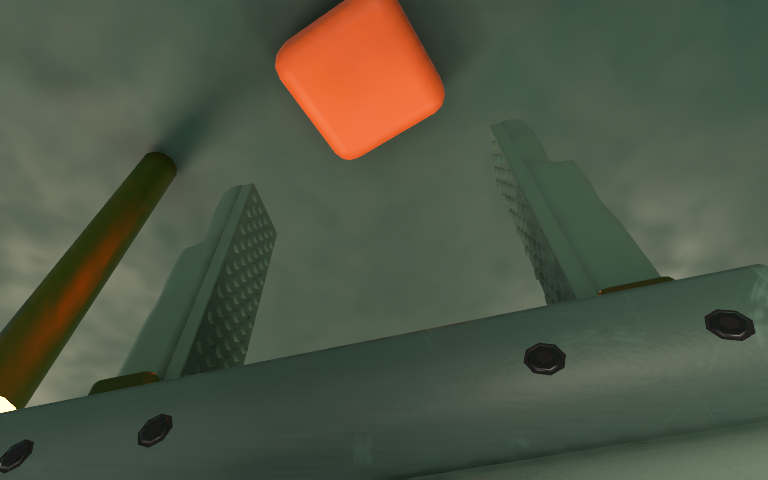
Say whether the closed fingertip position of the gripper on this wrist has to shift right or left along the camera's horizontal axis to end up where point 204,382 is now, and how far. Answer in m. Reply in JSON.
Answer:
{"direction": "left", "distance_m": 0.023}

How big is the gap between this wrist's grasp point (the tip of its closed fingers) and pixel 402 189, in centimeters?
9.0

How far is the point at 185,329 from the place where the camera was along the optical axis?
0.101 metres

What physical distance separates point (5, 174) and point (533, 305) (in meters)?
0.277

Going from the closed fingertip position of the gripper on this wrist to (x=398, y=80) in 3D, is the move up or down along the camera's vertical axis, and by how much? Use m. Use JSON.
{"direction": "up", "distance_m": 0.042}

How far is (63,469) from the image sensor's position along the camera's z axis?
6.3cm

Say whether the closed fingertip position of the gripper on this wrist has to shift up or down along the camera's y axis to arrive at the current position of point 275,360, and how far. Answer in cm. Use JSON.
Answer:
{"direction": "down", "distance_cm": 3.4}

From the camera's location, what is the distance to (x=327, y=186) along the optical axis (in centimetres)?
23.8

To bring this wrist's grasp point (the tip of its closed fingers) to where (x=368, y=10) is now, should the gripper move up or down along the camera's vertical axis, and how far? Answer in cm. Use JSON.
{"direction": "up", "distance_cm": 6.1}

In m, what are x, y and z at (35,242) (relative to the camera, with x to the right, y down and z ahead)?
(-0.177, 0.001, 0.252)

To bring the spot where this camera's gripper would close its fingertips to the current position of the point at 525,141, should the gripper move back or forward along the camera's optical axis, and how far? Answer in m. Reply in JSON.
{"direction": "back", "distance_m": 0.025}

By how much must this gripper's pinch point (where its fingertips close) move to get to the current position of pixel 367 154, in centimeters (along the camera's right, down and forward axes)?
(-0.5, -2.2, 7.7)

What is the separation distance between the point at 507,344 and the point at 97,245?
0.513 feet

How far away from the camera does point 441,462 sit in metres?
0.052

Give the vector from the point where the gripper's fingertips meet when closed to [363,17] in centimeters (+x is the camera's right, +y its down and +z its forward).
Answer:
(-0.5, -5.9, 2.0)

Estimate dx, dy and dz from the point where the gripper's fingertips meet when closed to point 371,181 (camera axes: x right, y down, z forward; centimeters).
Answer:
(-0.4, -1.0, 8.6)

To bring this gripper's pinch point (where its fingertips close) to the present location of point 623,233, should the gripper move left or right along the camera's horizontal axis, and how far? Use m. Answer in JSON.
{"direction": "right", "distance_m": 0.046}

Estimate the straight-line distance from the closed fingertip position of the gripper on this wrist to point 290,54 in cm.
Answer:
6.5

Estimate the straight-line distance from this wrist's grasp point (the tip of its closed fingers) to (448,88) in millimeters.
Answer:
82
